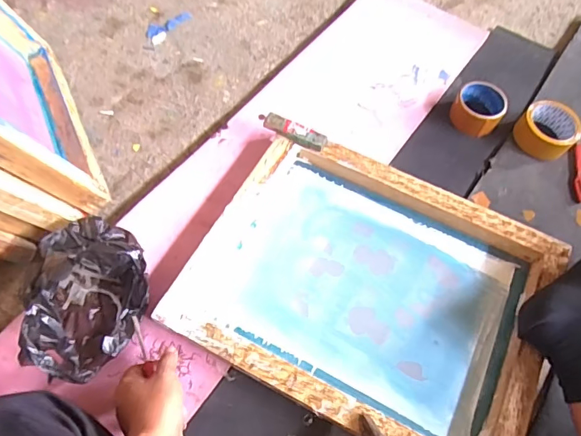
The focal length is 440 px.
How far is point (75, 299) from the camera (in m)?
0.50
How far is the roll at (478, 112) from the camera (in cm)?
78.6
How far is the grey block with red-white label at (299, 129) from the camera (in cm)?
71.4
